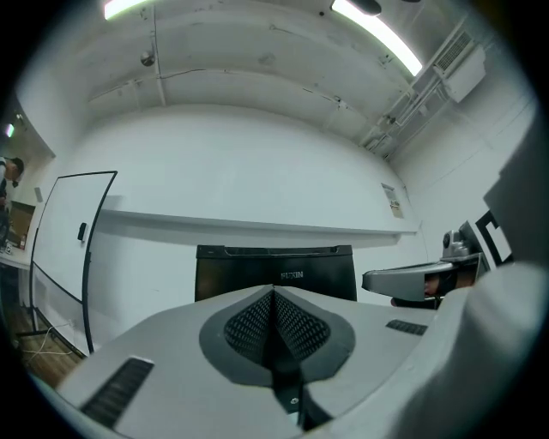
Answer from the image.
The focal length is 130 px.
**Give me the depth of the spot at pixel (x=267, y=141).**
About 112.0 cm.

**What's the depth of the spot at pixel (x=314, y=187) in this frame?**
About 105.1 cm.

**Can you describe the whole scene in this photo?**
A fisheye view shows a bright, white-walled room with exposed pipes and strip lights on the ceiling. In the foreground is a pale device with dark, textured gripper fingers, and a black box-like object with light lettering stands just beyond it. A whiteboard with a black frame is on the left, with part of a person visible at the far left edge.

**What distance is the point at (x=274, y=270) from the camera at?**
About 25.2 cm.

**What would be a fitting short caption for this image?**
Fisheye gripper view of a white room

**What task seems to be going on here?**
The gripper is facing a black box-like object, but the exact task isn't clear from this photo.

